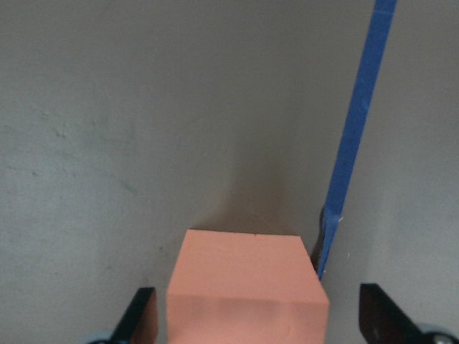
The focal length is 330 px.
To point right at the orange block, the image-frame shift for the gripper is up.
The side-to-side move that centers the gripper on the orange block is 7 mm left.
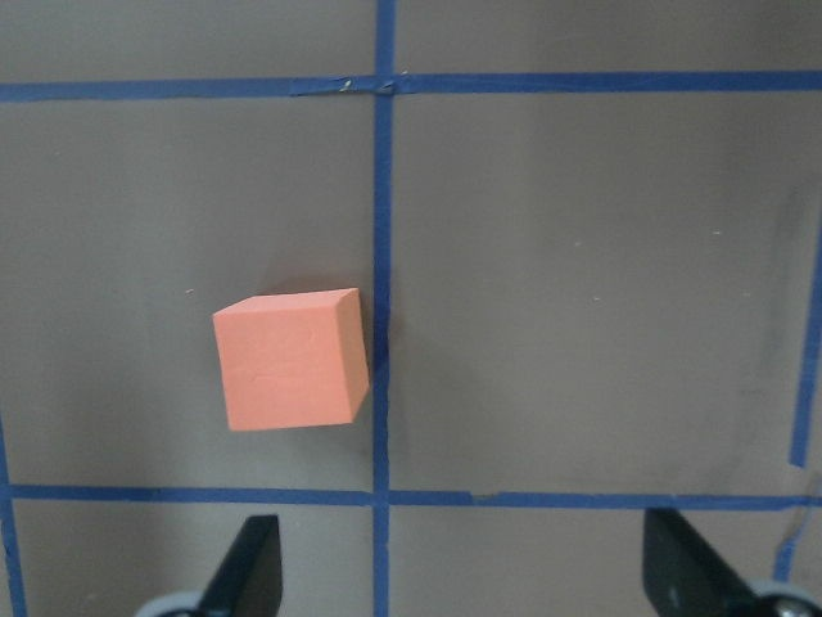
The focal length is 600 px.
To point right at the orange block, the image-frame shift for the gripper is up.
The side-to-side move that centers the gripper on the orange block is 70 mm left.
